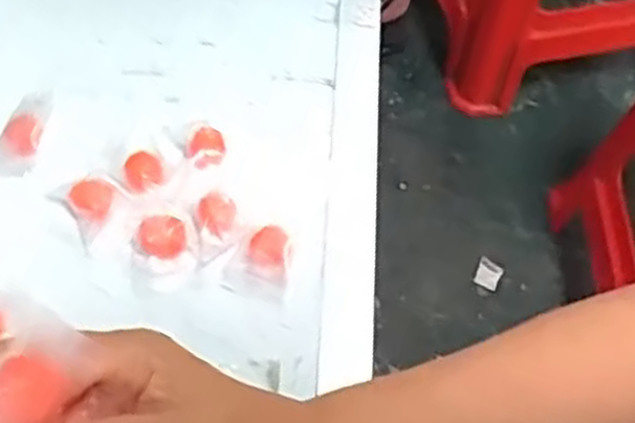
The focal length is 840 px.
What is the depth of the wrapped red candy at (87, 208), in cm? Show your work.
Opposite edges: (49, 192), (89, 248)
Physical size: about 3.5 cm
Size in the image = sqrt((89 - 49)^2 + (248 - 192)^2) = 69 px
Depth = focal length * physical size / size in the image = 840 * 3.5 / 69 = 42.6 cm
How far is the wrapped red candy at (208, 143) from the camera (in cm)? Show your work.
Opposite edges: (201, 124), (201, 168)
Physical size: about 2.4 cm
Size in the image = 168 - 124 = 44 px
Depth = focal length * physical size / size in the image = 840 * 2.4 / 44 = 45.8 cm
